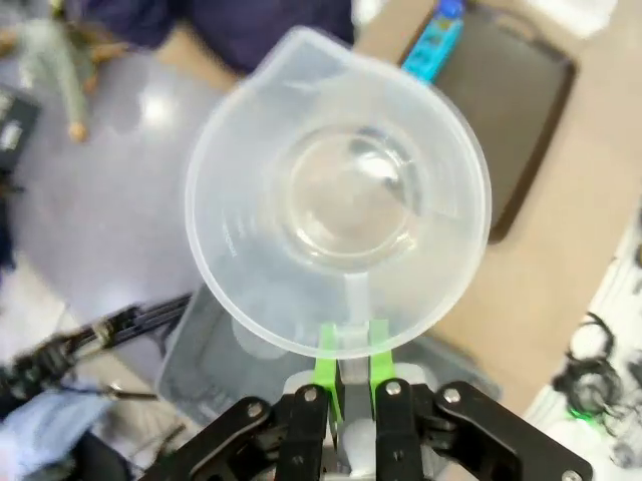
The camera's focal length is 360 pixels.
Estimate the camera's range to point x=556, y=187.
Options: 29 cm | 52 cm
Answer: 52 cm
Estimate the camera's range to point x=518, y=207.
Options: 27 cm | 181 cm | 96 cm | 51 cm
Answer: 51 cm
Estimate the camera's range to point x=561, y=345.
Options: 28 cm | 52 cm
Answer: 52 cm
